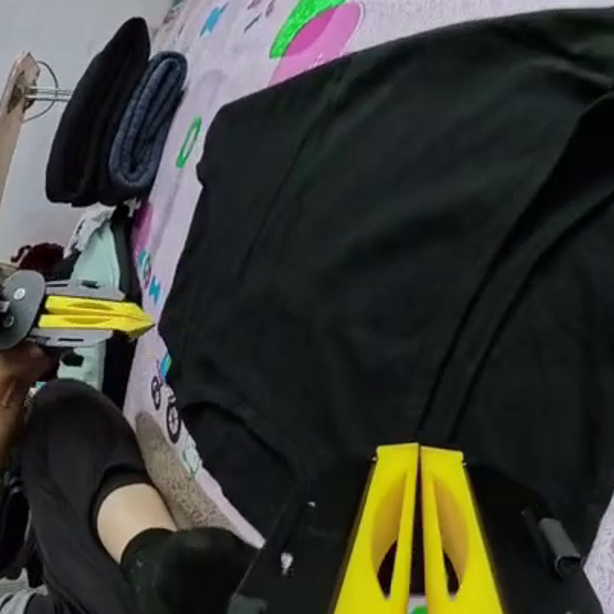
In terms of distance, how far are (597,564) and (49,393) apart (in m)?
1.122

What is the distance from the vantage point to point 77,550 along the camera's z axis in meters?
0.754

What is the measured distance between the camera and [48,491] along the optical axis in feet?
2.684

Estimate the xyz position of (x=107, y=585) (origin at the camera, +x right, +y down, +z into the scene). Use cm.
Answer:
(-42.9, 50.0, 70.4)

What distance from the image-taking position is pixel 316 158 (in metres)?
0.573

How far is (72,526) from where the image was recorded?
770 millimetres

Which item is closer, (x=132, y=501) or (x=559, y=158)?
(x=559, y=158)

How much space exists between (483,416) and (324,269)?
0.259 m

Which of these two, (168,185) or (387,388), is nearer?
(387,388)

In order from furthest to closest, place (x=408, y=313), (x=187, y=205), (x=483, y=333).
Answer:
(x=187, y=205)
(x=408, y=313)
(x=483, y=333)

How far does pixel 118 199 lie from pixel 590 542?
1.528 metres

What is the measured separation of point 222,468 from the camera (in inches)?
24.81

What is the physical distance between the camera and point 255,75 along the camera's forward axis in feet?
2.915

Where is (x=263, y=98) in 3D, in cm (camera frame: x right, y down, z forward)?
(-8.8, -36.6, 75.0)

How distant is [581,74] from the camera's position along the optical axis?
0.304m

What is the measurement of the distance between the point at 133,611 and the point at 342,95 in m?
0.911

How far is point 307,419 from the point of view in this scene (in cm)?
48.2

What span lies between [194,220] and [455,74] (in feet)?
2.029

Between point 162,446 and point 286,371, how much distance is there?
0.432 m

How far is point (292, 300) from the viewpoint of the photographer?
1.791ft

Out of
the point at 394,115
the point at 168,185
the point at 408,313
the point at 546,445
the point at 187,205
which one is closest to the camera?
the point at 546,445

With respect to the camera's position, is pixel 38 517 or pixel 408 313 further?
pixel 38 517

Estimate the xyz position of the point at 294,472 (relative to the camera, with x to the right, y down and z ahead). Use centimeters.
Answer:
(-2.0, 19.0, 48.4)
